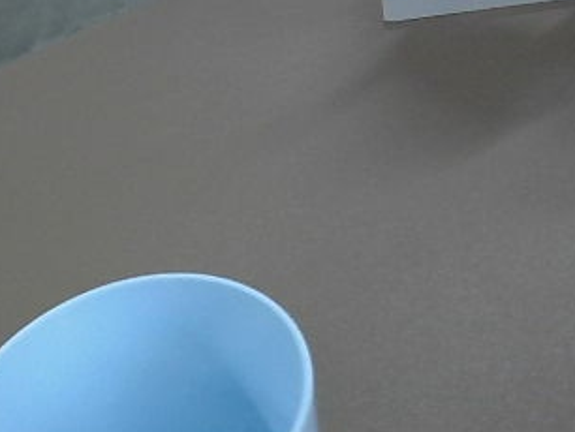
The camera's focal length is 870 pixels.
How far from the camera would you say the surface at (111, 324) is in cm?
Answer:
20.6 centimeters.
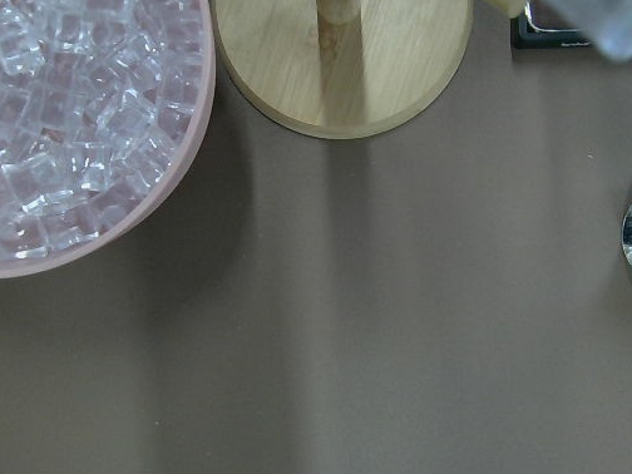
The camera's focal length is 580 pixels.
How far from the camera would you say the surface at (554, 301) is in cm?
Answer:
33.7 centimeters.
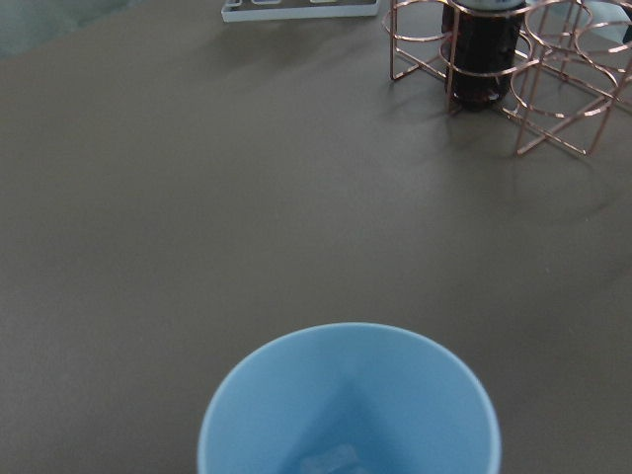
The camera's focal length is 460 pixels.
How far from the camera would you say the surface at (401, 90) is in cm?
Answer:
54.8 centimeters.
